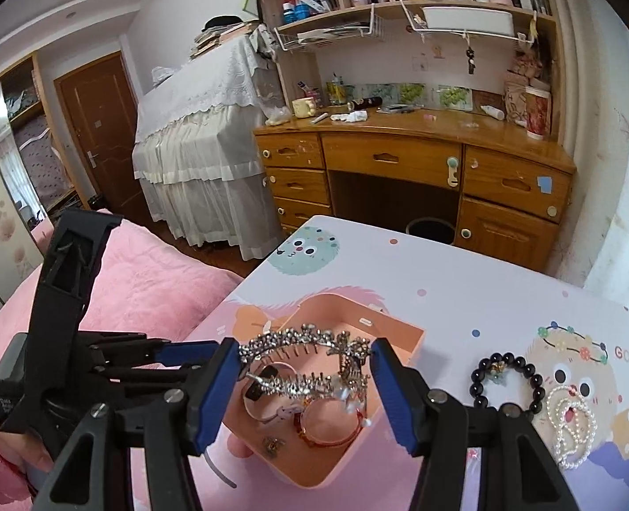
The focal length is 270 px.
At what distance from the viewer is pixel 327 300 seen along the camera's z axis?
0.981 ft

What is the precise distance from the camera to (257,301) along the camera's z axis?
0.375 m

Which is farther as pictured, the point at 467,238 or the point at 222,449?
the point at 467,238

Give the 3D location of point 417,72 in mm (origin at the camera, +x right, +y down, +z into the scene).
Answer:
(480, -852, 976)

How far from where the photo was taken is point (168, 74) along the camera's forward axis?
142.3 centimetres

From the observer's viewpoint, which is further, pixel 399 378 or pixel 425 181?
pixel 425 181

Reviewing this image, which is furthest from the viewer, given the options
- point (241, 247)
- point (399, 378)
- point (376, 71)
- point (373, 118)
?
point (241, 247)

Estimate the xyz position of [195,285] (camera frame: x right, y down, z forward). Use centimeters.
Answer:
(-29.6, 7.3, 62.8)

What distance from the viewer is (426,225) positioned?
3.860 feet

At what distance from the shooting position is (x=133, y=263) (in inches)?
30.96

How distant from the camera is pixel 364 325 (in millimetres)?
293

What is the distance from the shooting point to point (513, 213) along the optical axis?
2.081 ft

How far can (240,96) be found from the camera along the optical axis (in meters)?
1.079

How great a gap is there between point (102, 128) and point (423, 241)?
3452 mm

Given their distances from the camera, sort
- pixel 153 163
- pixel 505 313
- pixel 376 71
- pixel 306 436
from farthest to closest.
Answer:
1. pixel 153 163
2. pixel 376 71
3. pixel 505 313
4. pixel 306 436

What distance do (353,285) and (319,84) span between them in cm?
130.6

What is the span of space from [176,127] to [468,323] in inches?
66.59

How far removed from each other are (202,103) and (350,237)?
1.219 m

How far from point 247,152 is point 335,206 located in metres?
0.505

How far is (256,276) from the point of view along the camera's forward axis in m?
0.416

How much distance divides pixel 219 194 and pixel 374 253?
3.843 ft

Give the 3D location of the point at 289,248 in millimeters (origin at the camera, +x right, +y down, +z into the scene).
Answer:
(-43, -12, 458)
